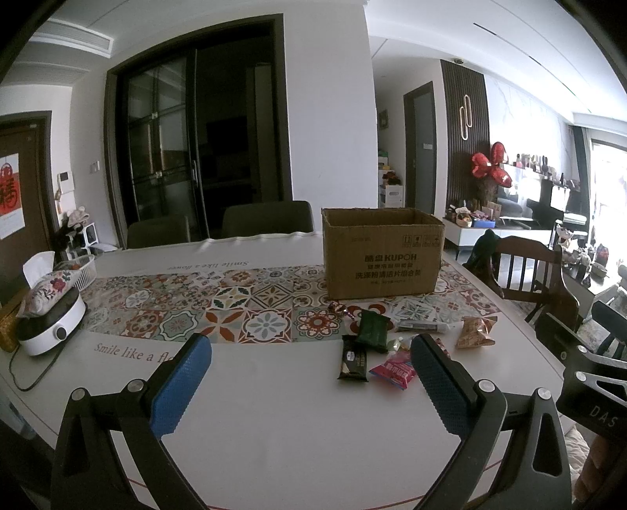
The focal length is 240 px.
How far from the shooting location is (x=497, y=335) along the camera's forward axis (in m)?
0.321

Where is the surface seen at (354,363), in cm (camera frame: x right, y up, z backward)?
(5.9, -13.2, -30.7)

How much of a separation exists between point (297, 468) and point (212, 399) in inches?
5.65

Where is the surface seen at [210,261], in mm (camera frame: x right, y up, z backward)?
(-307, 15, -692)

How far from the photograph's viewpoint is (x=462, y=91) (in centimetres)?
177.1

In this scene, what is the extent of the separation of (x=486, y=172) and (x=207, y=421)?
120.25 inches

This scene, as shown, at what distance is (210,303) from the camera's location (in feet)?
1.571

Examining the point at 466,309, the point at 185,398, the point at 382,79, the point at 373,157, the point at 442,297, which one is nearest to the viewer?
the point at 185,398

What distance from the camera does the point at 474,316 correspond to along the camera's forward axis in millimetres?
381

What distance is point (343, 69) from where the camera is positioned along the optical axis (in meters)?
1.201

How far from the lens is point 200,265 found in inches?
26.35

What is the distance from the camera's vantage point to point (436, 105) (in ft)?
6.792

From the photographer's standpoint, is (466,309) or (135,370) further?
(466,309)

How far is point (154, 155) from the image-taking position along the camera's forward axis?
146.5 cm

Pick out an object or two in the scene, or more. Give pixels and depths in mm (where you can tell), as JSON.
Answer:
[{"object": "floral tissue pouch", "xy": [52, 291]}, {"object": "pink packet", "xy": [394, 370], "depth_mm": 278}, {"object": "open cardboard box", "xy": [382, 255], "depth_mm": 424}, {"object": "white basket", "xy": [84, 268]}, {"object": "orange-brown bag", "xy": [474, 331], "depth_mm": 302}, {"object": "dark green packet", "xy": [372, 328], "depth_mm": 362}]

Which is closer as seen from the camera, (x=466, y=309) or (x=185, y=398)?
(x=185, y=398)

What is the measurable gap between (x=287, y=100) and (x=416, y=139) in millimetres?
2487

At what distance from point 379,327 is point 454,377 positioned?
311 millimetres
